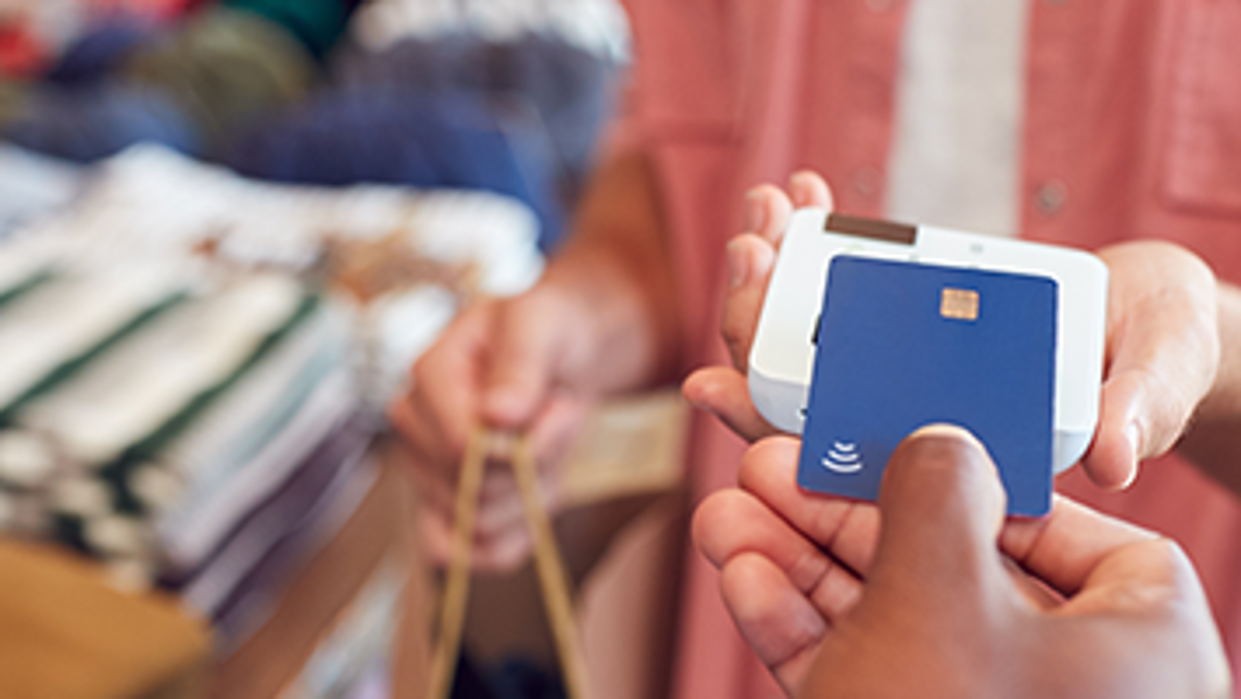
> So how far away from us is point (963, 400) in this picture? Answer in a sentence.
I'd say 32.4 cm.
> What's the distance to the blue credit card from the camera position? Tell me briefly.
33.0 cm, roughly.
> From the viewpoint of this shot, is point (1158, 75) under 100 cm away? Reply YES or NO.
YES
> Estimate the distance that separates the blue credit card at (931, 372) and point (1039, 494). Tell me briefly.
Roughly 3.5 cm.
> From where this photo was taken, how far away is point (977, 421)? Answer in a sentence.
I'd say 32.1 cm.
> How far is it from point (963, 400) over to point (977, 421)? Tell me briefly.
Best guess: 0.6 cm.
